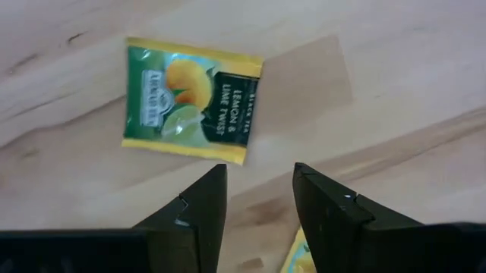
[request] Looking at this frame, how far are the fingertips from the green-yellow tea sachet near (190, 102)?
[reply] 6.7 cm
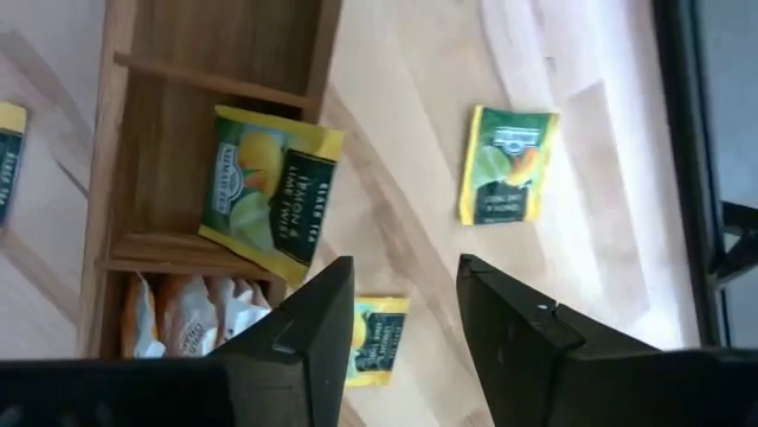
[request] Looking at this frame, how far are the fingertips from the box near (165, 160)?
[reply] 13.9 cm
